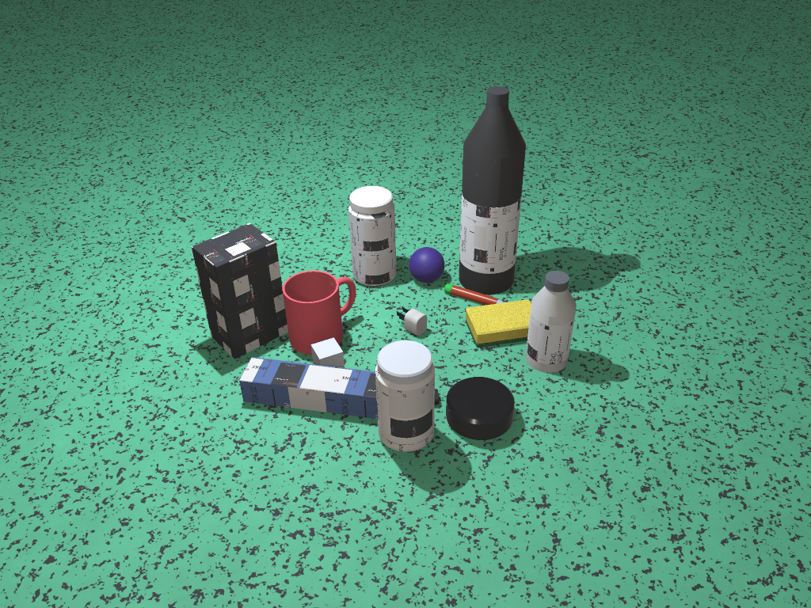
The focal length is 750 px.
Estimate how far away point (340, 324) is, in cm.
105.7
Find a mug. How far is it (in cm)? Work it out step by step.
Location: (316, 314)
Edges: (316, 271), (326, 340)
Apparent span = sqrt((326 - 316)**2 + (340 - 271)**2) = 70 px
Actual span ~ 10.2 cm
Distance from the camera = focal length * actual span / apparent span = 750 * 10.2 / 70 = 109.3 cm
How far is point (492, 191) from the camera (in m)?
1.05
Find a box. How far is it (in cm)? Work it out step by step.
Location: (310, 387)
Edges: (307, 409), (312, 364)
Apparent span = sqrt((312 - 307)**2 + (409 - 364)**2) = 45 px
Actual span ~ 5.8 cm
Distance from the camera = focal length * actual span / apparent span = 750 * 5.8 / 45 = 96.7 cm
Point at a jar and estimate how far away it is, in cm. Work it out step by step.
Location: (405, 395)
Edges: (405, 340), (405, 451)
Apparent span = 451 - 340 = 111 px
Actual span ~ 13.6 cm
Distance from the camera = focal length * actual span / apparent span = 750 * 13.6 / 111 = 91.9 cm
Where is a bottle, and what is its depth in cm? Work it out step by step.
Location: (551, 324)
Edges: (530, 318), (573, 324)
Apparent span = sqrt((573 - 530)**2 + (324 - 318)**2) = 43 px
Actual span ~ 5.6 cm
Distance from the camera = focal length * actual span / apparent span = 750 * 5.6 / 43 = 97.7 cm
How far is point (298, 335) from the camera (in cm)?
103.8
